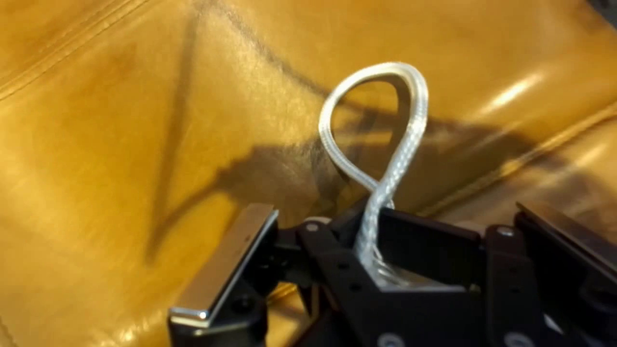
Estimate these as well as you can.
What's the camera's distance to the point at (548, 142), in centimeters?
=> 20.0 cm
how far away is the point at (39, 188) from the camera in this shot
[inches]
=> 8.5 in
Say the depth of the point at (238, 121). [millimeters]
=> 216 mm
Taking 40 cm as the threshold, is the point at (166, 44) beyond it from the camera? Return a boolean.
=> false
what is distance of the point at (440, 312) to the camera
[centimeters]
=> 8.5 cm
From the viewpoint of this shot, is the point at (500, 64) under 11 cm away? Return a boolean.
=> false
